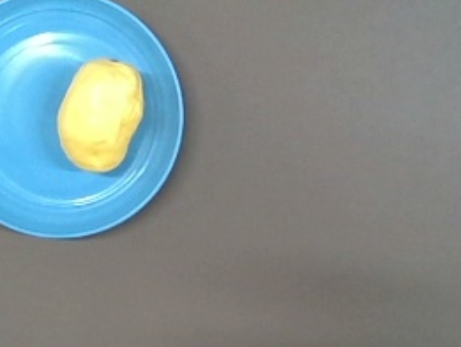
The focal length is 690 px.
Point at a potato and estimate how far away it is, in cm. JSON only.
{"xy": [103, 107], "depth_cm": 51.9}
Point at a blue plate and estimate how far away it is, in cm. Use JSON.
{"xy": [7, 68], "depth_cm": 55.1}
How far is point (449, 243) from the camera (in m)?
0.618
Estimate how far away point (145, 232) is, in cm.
58.8
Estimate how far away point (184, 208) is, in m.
0.589
